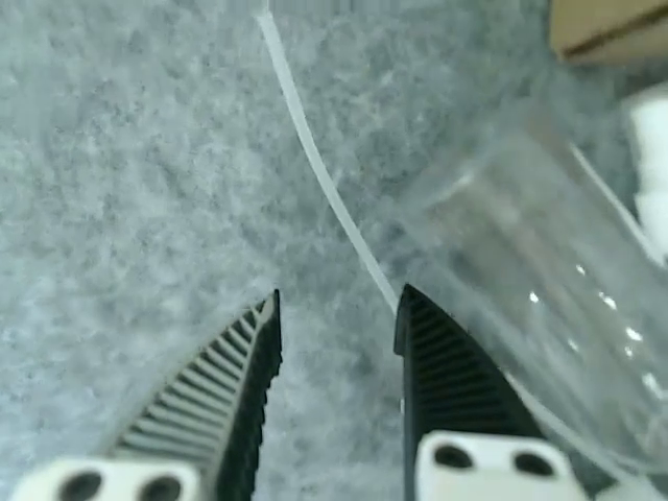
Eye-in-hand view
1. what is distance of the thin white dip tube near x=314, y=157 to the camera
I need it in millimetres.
128
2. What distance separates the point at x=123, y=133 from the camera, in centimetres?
13.0
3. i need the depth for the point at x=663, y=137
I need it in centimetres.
11.1
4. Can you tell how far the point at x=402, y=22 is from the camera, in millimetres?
120
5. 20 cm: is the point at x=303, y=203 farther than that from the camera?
no
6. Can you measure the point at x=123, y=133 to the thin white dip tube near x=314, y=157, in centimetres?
5.3
